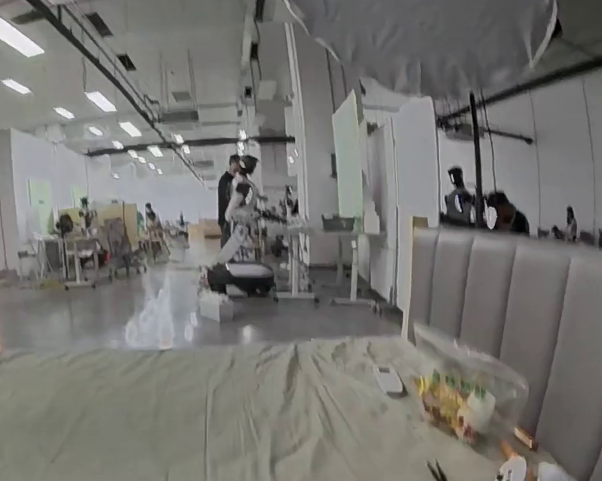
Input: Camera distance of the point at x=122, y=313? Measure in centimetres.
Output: 355.2 centimetres
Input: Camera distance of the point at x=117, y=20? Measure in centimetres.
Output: 649.0 centimetres
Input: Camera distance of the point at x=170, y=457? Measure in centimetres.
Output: 53.6 centimetres
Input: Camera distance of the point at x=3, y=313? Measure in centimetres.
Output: 354.2 centimetres
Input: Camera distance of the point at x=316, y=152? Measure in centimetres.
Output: 608.0 centimetres
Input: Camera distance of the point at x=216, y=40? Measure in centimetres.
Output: 729.1 centimetres
